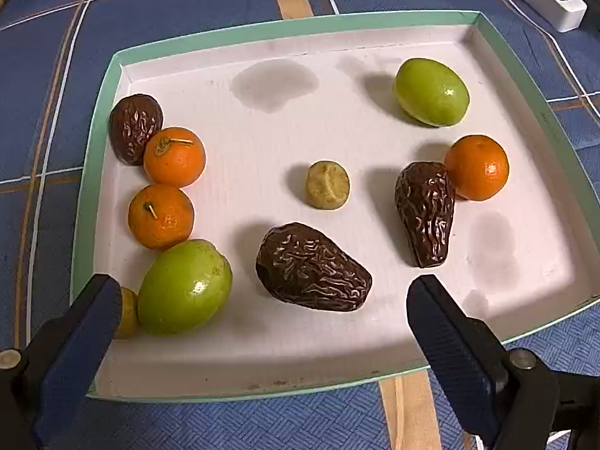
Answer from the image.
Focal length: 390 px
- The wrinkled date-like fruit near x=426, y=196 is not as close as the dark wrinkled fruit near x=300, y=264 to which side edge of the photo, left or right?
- left
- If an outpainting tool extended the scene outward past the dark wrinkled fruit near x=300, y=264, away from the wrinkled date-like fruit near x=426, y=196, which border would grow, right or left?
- left
